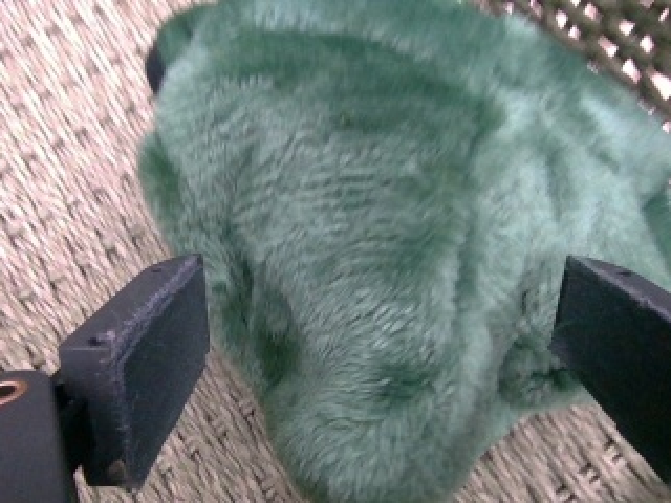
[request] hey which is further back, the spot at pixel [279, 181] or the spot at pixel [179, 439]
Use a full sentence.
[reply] Between the spot at pixel [279, 181] and the spot at pixel [179, 439], the more distant from the lens is the spot at pixel [179, 439].
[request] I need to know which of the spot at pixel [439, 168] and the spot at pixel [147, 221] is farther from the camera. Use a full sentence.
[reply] Of the spot at pixel [439, 168] and the spot at pixel [147, 221], the more remote from the camera is the spot at pixel [147, 221].
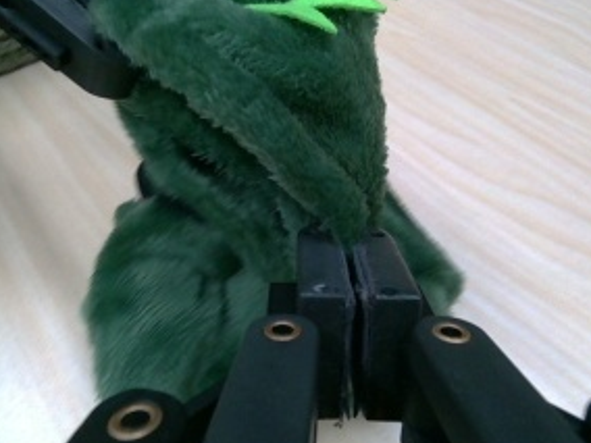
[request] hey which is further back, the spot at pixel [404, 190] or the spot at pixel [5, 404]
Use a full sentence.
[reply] Between the spot at pixel [404, 190] and the spot at pixel [5, 404], the more distant from the lens is the spot at pixel [404, 190].
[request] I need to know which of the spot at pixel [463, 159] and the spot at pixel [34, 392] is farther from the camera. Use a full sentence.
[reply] Of the spot at pixel [463, 159] and the spot at pixel [34, 392], the more remote from the camera is the spot at pixel [463, 159].
